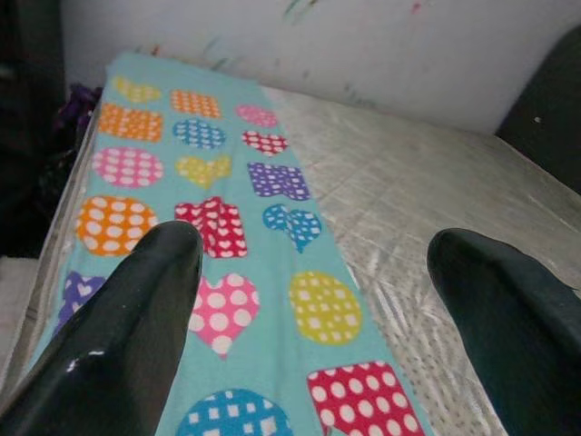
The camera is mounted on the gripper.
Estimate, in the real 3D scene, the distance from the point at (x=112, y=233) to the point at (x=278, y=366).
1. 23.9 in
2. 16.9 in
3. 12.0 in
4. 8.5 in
4
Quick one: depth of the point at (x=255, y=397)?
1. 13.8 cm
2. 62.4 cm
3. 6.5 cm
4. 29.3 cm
4
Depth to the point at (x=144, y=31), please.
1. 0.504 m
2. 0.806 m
2
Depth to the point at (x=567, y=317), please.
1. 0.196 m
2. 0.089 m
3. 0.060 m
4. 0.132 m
3
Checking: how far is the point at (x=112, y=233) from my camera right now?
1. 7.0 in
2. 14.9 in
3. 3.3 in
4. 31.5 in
2
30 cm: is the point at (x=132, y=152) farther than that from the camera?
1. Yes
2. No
1
